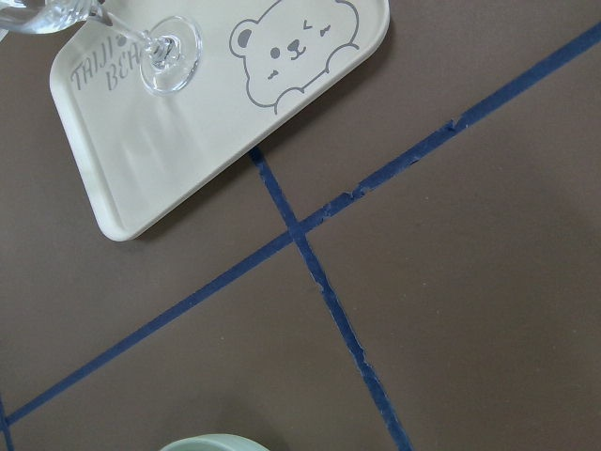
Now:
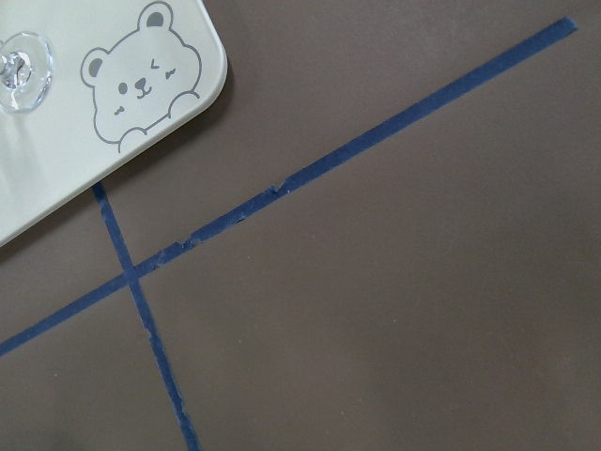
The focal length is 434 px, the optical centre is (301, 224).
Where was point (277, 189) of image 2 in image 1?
[453, 125]
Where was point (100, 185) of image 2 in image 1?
[257, 149]
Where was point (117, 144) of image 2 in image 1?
[273, 106]
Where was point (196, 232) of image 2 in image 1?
[365, 180]
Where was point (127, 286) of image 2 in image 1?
[293, 242]
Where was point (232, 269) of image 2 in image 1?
[409, 212]
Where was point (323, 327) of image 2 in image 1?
[522, 260]
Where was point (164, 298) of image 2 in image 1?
[335, 250]
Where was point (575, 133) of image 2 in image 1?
out of view
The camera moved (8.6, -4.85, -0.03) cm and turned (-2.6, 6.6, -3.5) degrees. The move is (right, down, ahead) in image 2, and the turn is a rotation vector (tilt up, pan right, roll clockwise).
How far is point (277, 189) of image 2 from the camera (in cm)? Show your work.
Match in image 1: (453, 125)
Lens distortion: small
With the camera's turn undone = (453, 125) rotated by (2.6, -6.6, 3.5) degrees = (406, 116)
Parallax in x = 406 - 277 = 129 px
Pixels from centre = 406 - 301 = 105 px
Depth = (focal length × move right - pixels from centre × move ahead) / parallax = (434 × 8.6 - 105 × (-0.03)) / 129 = (3732.4 - (-3.15)) / 129 = 3735.55 / 129 = 29.0 cm
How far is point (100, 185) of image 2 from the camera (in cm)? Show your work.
Match in image 1: (257, 149)
Lens distortion: small
With the camera's turn undone = (257, 149) rotated by (2.6, -6.6, 3.5) degrees = (210, 123)
Parallax in x = 210 - 100 = 110 px
Pixels from centre = 210 - 301 = -91 px
Depth = (focal length × move right - pixels from centre × move ahead) / parallax = (434 × 8.6 - (-91) × (-0.03)) / 110 = (3732.4 - 2.73) / 110 = 3729.67 / 110 = 33.9 cm
